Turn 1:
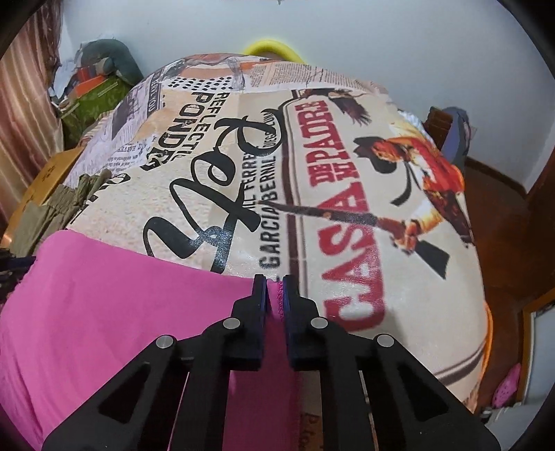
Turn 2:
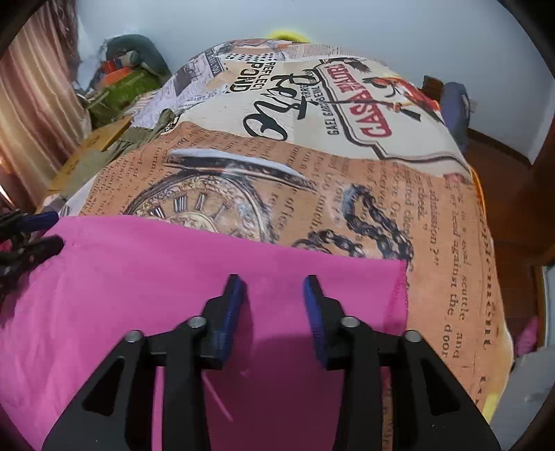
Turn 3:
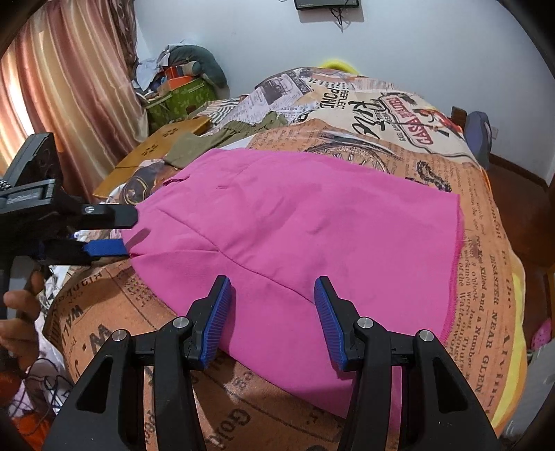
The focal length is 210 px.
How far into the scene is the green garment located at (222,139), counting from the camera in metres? 0.499 m
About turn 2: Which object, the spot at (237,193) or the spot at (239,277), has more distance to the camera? the spot at (237,193)
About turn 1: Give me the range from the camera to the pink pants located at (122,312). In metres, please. 0.100 m
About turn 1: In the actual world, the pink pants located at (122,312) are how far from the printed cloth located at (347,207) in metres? 0.169 m
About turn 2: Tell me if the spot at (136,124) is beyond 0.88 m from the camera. no
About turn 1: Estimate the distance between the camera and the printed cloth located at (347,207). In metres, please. 0.151 m
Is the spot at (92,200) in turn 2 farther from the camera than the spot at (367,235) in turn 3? yes
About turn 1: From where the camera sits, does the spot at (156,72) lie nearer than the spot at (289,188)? no
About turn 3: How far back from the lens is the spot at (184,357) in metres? 0.060 m
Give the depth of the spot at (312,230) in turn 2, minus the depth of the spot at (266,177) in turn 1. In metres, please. -0.036 m
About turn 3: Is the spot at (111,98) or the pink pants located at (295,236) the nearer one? the pink pants located at (295,236)
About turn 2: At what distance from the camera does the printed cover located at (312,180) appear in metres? 0.161 m
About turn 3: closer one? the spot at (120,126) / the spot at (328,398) the spot at (328,398)
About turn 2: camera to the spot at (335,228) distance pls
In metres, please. 0.143 m
